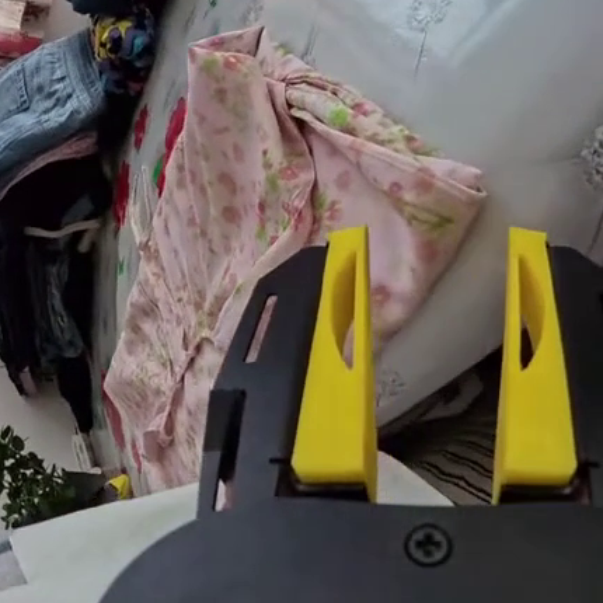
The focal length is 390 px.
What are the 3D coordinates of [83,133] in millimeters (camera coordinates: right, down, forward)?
(-525, -353, 815)

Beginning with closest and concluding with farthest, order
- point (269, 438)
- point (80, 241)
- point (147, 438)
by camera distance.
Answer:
point (269, 438), point (147, 438), point (80, 241)

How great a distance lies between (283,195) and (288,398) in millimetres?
247

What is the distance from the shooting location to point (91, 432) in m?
1.70

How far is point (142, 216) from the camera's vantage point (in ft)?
2.34

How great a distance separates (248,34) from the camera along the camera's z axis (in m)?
0.34

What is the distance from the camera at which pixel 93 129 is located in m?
0.82

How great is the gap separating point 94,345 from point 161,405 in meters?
0.75

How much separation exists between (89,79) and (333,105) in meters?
0.81

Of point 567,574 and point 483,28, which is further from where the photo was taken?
point 483,28

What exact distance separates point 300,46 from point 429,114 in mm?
177

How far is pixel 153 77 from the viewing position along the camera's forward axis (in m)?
0.71

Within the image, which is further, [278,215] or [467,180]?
[278,215]

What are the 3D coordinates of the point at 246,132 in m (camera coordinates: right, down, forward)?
(-0.053, -0.142, 0.326)

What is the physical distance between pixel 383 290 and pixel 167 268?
1.348ft

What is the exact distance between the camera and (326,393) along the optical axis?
7.8cm

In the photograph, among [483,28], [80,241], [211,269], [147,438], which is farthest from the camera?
[80,241]

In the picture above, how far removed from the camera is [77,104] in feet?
2.49

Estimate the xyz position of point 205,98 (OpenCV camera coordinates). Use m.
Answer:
(-0.094, -0.173, 0.323)

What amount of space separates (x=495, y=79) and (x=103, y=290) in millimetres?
1122

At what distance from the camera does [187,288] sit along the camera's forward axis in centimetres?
53.1

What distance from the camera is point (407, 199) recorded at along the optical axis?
0.22 metres
